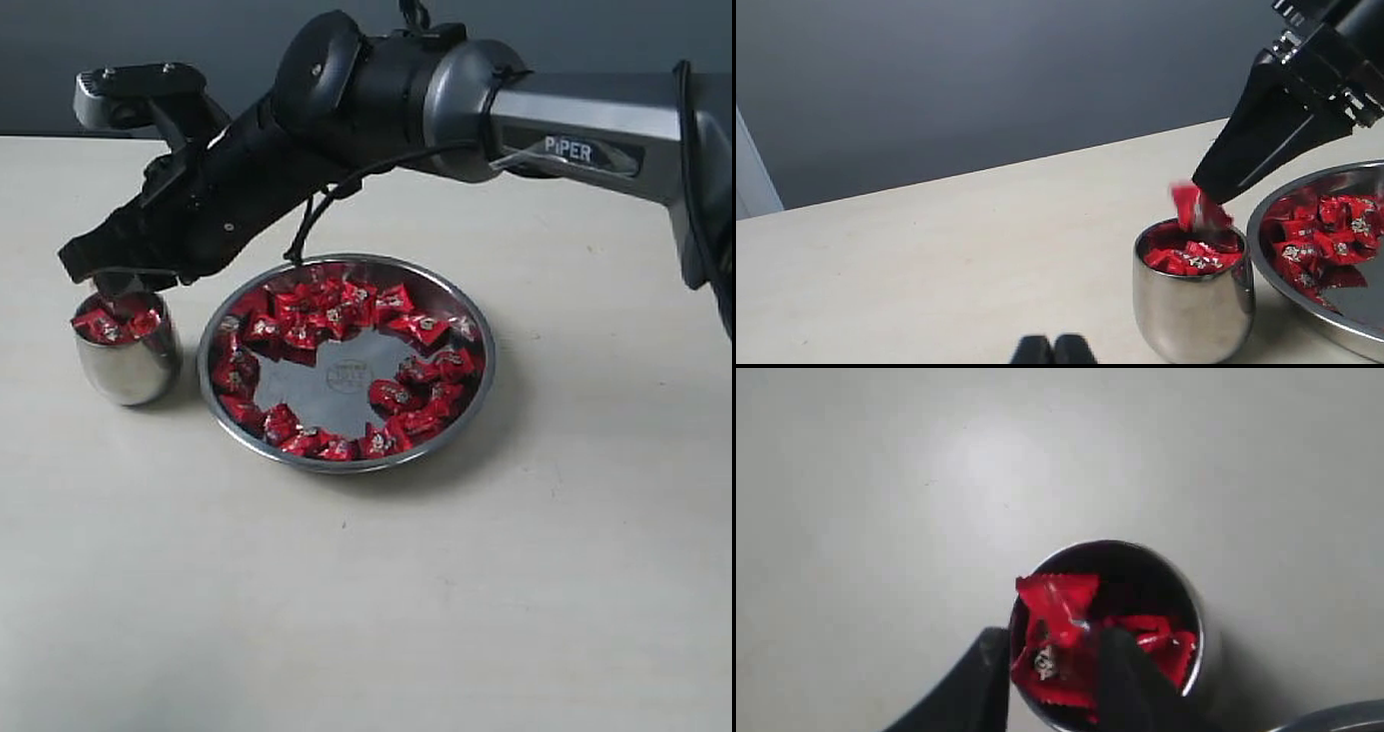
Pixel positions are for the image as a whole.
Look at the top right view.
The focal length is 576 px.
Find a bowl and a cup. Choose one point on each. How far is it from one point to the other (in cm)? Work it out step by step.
Bowl: pixel (1346, 329), depth ≈ 34.5 cm
Cup: pixel (1194, 304), depth ≈ 34.8 cm
Difference across the image ≈ 9.0 cm
Depth difference = 34.8 − 34.5 = 0.3 cm
Total distance = √(difference across the image² + depth difference²) = √(9.0² + 0.3²) = 9.0 cm
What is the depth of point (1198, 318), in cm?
35.3
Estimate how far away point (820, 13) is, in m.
0.84
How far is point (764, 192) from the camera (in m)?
0.93
